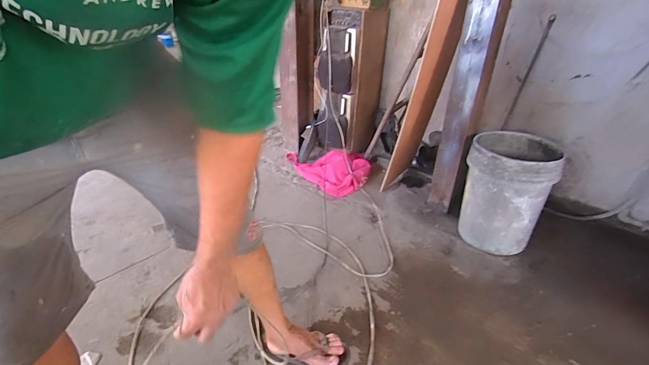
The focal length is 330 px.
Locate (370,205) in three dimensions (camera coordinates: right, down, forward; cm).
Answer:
(21.6, 10.9, 156.1)

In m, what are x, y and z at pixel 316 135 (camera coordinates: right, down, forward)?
(-0.049, -0.283, 1.990)

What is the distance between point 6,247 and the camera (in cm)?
43.3

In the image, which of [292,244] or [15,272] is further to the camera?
[292,244]

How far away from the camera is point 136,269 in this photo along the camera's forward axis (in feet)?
3.836

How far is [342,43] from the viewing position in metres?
1.699

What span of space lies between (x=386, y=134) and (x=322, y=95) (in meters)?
0.455

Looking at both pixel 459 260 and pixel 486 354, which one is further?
pixel 459 260

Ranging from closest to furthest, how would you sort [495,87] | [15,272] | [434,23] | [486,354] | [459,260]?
[15,272], [486,354], [434,23], [459,260], [495,87]

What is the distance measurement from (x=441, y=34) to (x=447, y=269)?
83.9cm

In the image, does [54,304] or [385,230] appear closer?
[54,304]

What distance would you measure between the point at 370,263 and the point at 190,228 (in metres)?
0.781

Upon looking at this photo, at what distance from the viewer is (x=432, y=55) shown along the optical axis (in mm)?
1199

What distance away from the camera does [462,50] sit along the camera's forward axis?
121.0 cm

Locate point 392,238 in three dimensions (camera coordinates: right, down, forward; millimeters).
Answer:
(279, 230, 1351)

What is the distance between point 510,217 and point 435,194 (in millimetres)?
375

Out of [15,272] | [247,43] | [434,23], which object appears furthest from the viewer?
[434,23]

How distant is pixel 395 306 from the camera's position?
1.071m

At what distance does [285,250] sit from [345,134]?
85.0 centimetres

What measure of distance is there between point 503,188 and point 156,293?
1.224 meters

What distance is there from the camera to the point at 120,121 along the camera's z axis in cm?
50.2

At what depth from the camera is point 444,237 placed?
135.7 cm

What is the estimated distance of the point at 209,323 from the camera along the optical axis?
49.9 cm
